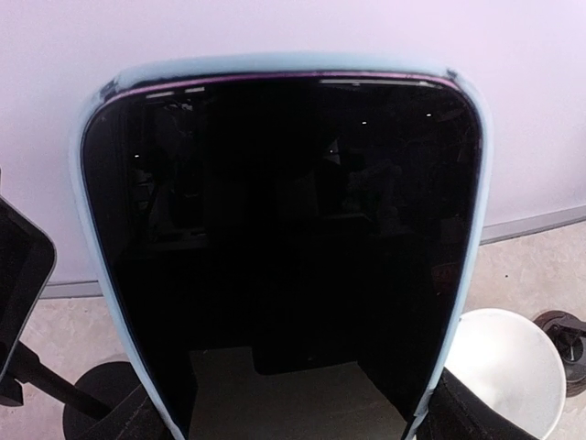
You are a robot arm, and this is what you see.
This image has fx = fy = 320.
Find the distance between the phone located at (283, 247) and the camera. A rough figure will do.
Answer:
0.05 meters.
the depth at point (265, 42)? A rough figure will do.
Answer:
0.21 meters.
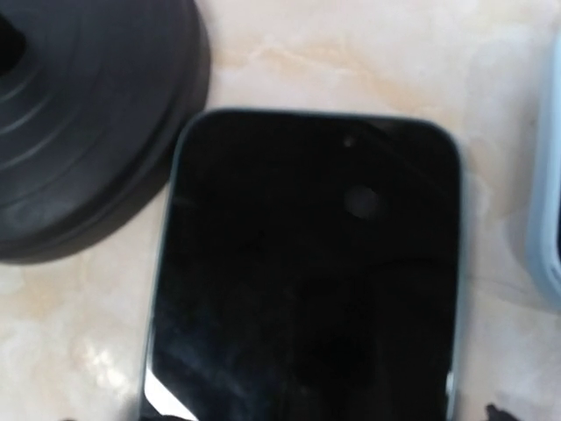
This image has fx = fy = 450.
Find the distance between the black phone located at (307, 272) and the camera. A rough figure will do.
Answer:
0.10 meters.
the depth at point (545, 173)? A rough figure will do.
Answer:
0.09 meters.
